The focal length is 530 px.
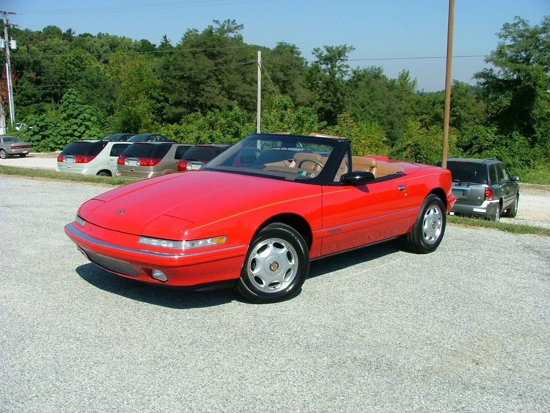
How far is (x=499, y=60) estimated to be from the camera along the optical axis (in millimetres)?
35875

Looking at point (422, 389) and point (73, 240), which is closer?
point (422, 389)

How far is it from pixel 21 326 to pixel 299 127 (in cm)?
2941

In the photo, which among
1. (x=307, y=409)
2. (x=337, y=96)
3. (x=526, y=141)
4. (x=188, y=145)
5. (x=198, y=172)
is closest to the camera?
(x=307, y=409)

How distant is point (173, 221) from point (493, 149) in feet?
108

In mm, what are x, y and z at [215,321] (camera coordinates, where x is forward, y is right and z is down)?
(4094, -459, 888)

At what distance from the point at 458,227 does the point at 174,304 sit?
17.7 feet

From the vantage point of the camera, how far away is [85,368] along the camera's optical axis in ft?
10.8

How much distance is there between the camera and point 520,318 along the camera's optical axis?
447cm

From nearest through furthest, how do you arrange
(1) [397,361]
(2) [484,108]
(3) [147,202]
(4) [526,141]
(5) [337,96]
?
(1) [397,361]
(3) [147,202]
(4) [526,141]
(2) [484,108]
(5) [337,96]

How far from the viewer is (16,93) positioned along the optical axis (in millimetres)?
71438

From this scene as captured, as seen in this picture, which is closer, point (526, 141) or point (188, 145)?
point (188, 145)

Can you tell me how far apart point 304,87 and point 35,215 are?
6448 centimetres

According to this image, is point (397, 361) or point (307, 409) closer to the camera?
point (307, 409)

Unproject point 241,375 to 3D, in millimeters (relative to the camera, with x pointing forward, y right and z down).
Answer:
(3270, -204, 1039)

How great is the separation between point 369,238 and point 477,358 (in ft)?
6.97

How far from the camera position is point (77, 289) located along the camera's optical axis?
475 centimetres

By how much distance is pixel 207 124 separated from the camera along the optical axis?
3459 centimetres

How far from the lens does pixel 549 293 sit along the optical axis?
5.18 m

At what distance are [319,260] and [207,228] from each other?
2161 millimetres

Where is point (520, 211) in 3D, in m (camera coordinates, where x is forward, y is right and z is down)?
(18.56, 8.57, 0.17)

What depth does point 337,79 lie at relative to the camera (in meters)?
65.0

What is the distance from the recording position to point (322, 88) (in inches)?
2584
